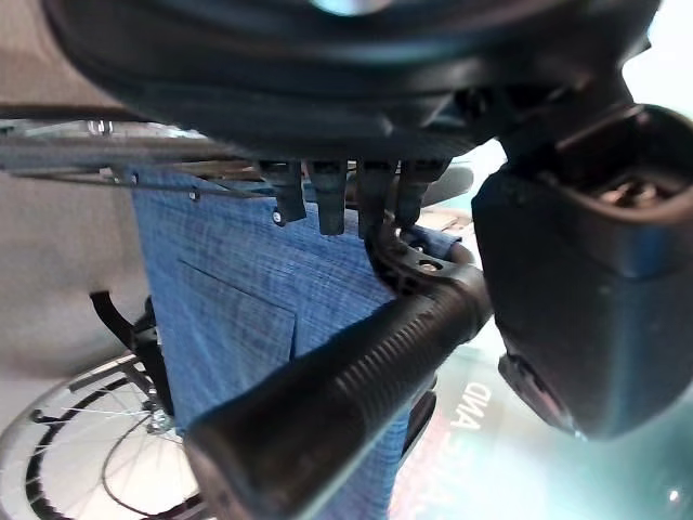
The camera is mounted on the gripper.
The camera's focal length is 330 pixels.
- distance from camera to the spot at (x=251, y=380): 0.338 m
- distance from camera to the spot at (x=404, y=427): 0.212 m
- distance from camera to the spot at (x=196, y=251): 0.352 m
- distance from camera to the spot at (x=285, y=213): 0.147 m
- distance from camera to the spot at (x=419, y=259): 0.147 m
- distance from camera to the spot at (x=57, y=222): 0.654 m
- distance between the spot at (x=198, y=351) and the spot at (x=285, y=213): 0.323 m
